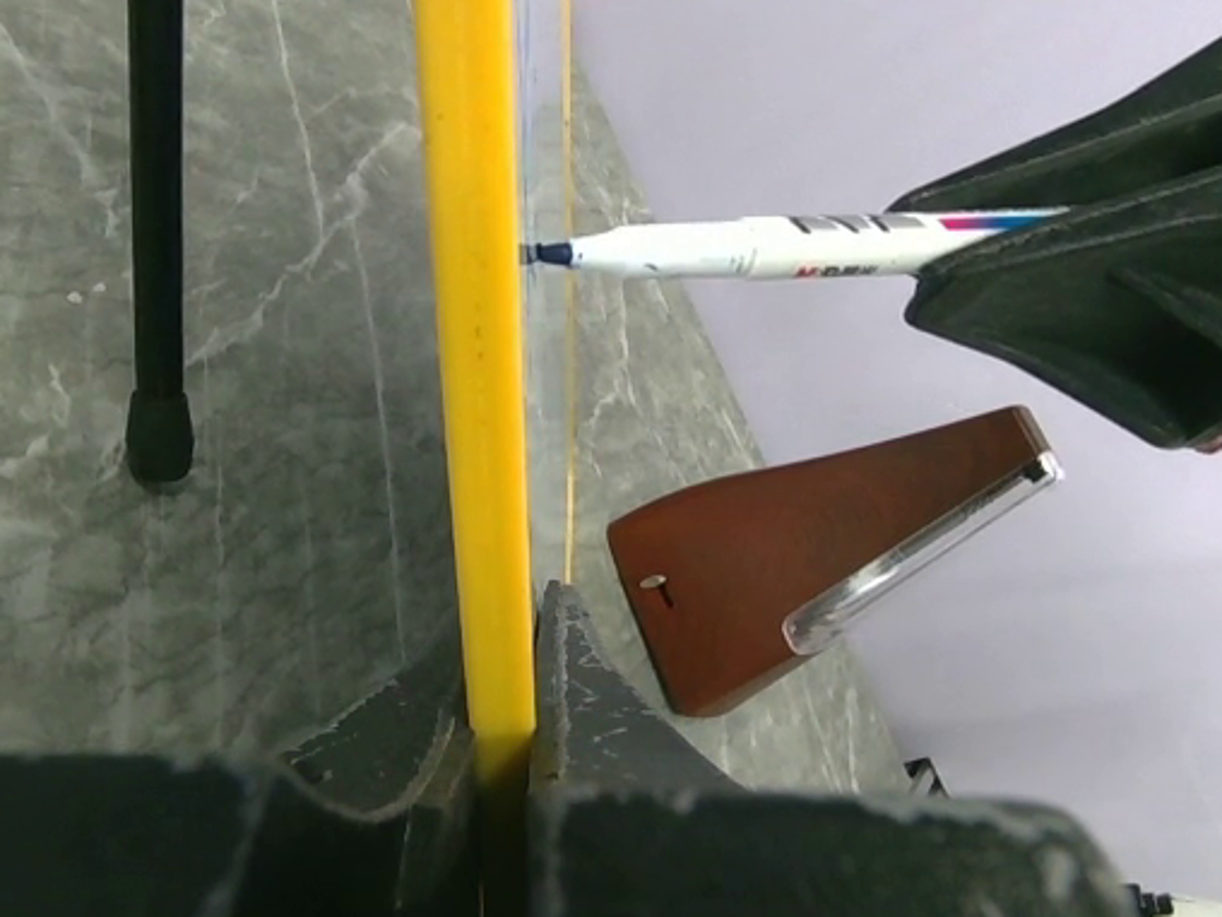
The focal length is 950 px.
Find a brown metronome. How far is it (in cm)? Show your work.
Location: (744, 569)
Edges: (640, 631), (1040, 430)
Size in pixels = √((1040 - 640)² + (631 - 430)²) = 448 px
Actual size ≈ 20.2 cm
Depth = focal length × actual size / size in pixels = 950 × 20.2 / 448 = 42.8 cm
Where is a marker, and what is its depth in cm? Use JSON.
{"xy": [850, 244], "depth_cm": 14.9}
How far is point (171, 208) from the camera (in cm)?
24.7
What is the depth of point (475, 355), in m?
0.069
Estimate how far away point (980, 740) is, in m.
0.704
